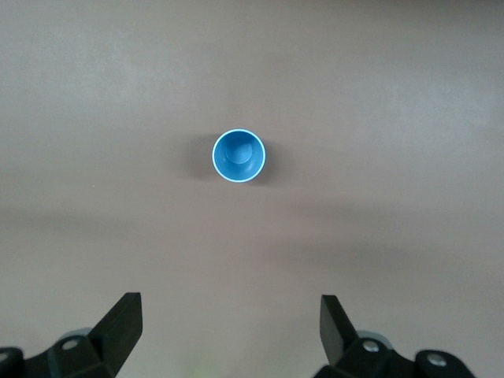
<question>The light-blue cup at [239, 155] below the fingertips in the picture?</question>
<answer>No.</answer>
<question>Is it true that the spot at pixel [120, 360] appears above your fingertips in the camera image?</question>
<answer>No.</answer>
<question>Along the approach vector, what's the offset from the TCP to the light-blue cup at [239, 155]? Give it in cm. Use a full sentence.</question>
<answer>The approach-axis offset between the TCP and the light-blue cup at [239, 155] is 40 centimeters.</answer>
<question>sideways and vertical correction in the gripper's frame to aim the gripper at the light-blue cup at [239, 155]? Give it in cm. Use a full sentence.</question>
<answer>The sideways and vertical offset from the gripper's axis to the light-blue cup at [239, 155] is 1 centimeter to the left and 8 centimeters up.</answer>
